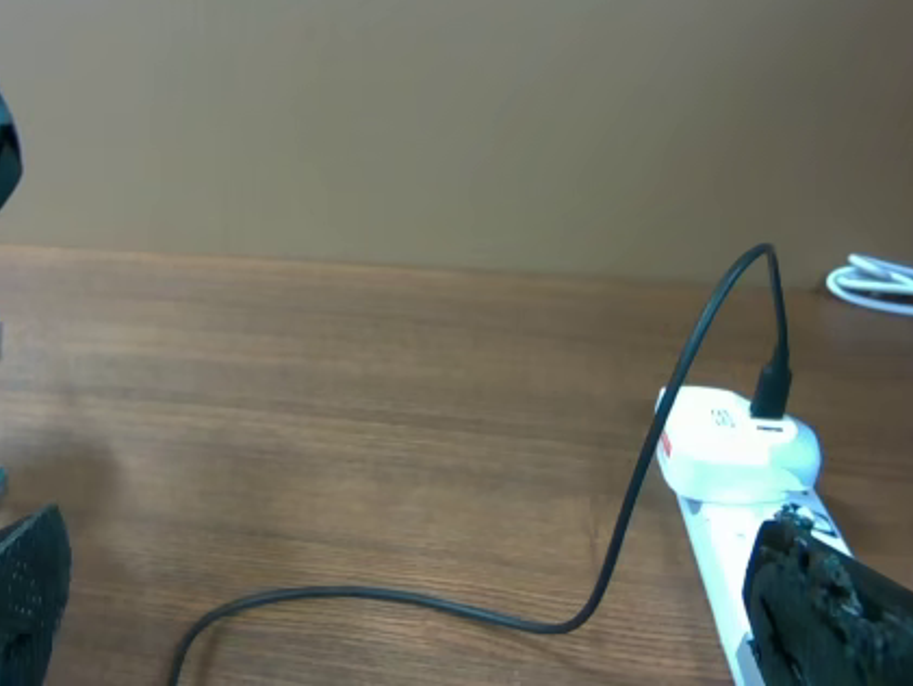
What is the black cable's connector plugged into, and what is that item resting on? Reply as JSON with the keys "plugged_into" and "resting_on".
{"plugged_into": "white charger", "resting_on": "white power strip"}
The socket located at (723, 448), left or right of the fingertips, and how much? Use a full sentence.
In the left-right direction, the socket located at (723, 448) is displaced from the claw by 14.5 cm right.
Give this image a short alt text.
Black cable plugged into white charger
Estimate the distance between the camera and the socket located at (723, 448). Use a full sentence.
The socket located at (723, 448) has a depth from the camera of 32.7 cm.
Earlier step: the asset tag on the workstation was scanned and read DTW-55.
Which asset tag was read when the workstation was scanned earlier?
The asset tag read DTW-55.
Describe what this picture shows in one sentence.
A black cable runs across a brown wooden surface and plugs into a white charger on a white power strip, with dark gripper fingers at the photo's edges and a plain wall behind.
